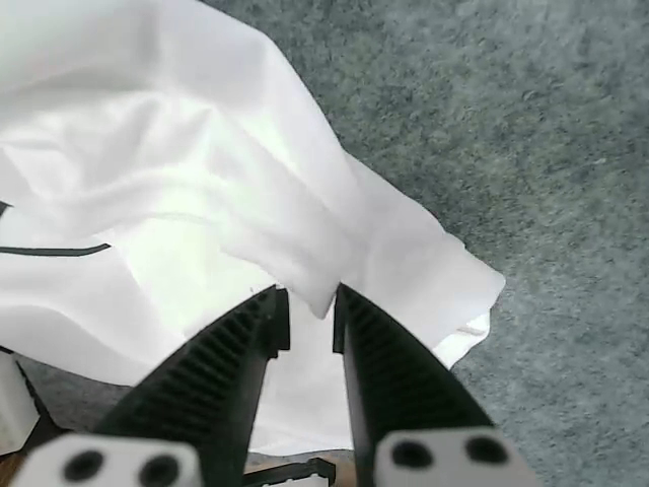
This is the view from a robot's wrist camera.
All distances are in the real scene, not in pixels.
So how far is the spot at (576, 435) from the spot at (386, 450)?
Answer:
About 211 mm
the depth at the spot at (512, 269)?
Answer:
About 173 mm
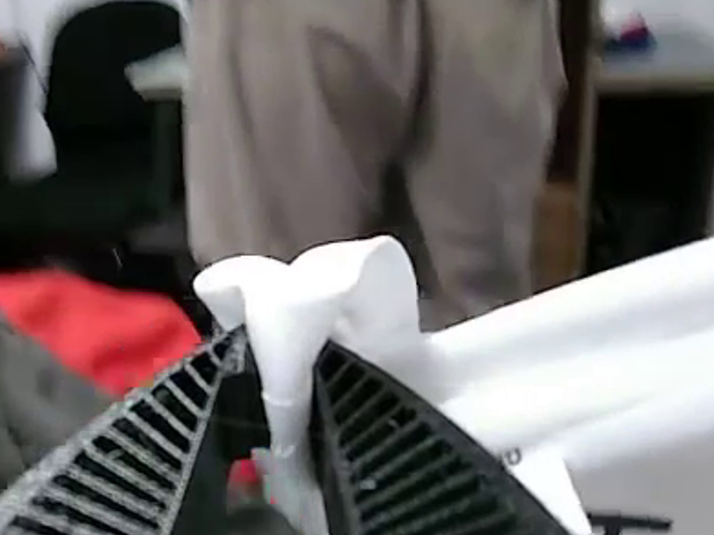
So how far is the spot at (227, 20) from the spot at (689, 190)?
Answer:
About 869 mm
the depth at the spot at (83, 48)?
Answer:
About 2011 mm
